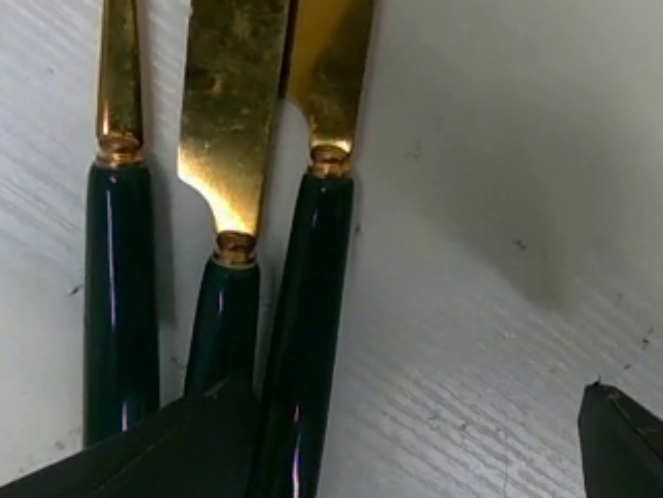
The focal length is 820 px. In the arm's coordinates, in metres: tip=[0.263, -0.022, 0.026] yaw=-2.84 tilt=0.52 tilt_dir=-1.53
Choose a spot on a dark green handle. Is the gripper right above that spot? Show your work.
Dark green handle: at (299, 380)
Spot straight below the gripper: (402, 361)
Error right in the picture ≈ -0.021 m
Error up in the picture ≈ 0.000 m
Picture right, in the arm's axes = (cos(yaw), sin(yaw)) = (cos(-2.84), sin(-2.84)) = (-0.955, -0.297)
Picture up, in the arm's axes = (-sin(yaw), cos(yaw)) = (0.297, -0.955)
Move = error right × picture right + error up × picture up = -0.021 × (-0.955, -0.297) + 0.000 × (0.297, -0.955) = (0.020, 0.006) m
New position = tip + move = (0.263, -0.022) + (0.020, 0.006) = (0.283, -0.016) m
Length of the move = √(0.020² + 0.006²) = 0.021 m
Lined up (within 0.02 m)? 0.021 ≥ 0.02, so no
